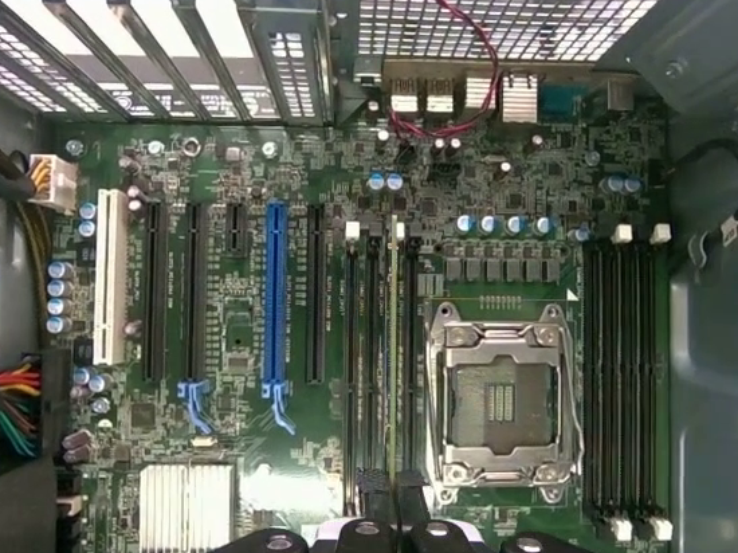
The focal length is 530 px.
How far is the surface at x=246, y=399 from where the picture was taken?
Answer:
About 270 millimeters
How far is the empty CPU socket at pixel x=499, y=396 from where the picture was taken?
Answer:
About 273 millimeters
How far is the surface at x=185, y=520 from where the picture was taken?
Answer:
About 255 millimeters
